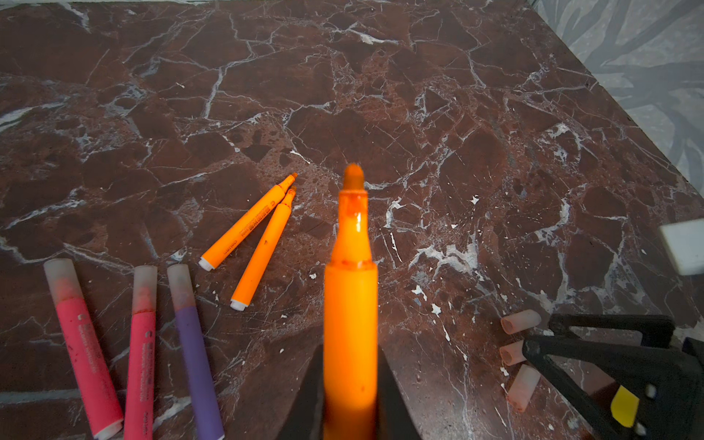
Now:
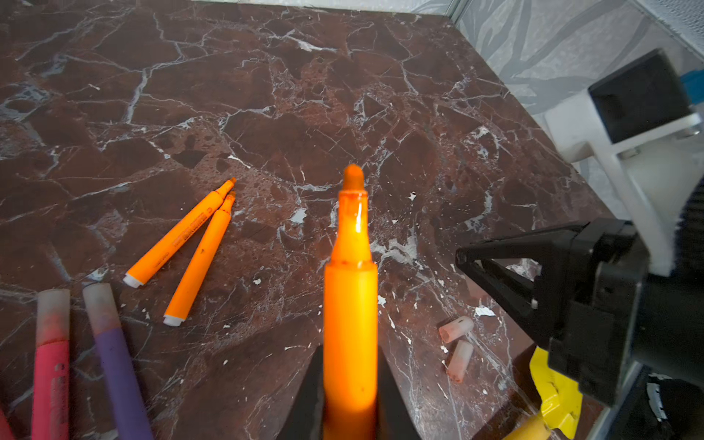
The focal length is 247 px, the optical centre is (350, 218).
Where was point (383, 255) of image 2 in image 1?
[440, 261]
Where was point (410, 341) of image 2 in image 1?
[466, 357]
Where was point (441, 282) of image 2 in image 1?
[504, 297]
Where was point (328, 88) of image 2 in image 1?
[389, 83]
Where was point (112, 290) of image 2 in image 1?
[189, 271]
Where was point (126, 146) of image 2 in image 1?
[203, 139]
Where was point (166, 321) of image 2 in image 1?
[232, 305]
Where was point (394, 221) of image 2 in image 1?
[453, 226]
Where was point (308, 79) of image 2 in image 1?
[369, 73]
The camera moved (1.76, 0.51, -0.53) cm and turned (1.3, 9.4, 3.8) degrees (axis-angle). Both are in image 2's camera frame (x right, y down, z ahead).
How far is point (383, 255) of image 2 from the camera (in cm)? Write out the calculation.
Same point in image 1: (440, 261)
Lens distortion: small
With the camera's turn undone = (440, 261) rotated by (-1.3, -9.4, -3.8) degrees = (399, 260)
Disparity in x = 399 − 383 = 16 px
Pixels from centre = 399 − 350 = 49 px
Depth = (focal length × move right − pixels from centre × move ahead) ÷ disparity = (247 × 1.76 − 49 × (-0.53)) ÷ 16 = (434.72 − (-25.97)) ÷ 16 = 460.69 ÷ 16 = 28.8 cm
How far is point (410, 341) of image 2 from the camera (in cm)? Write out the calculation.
Same point in image 1: (466, 357)
Lens distortion: small, but non-square pixels can throw off triangulation
Depth by eye ≈ 25.4 cm
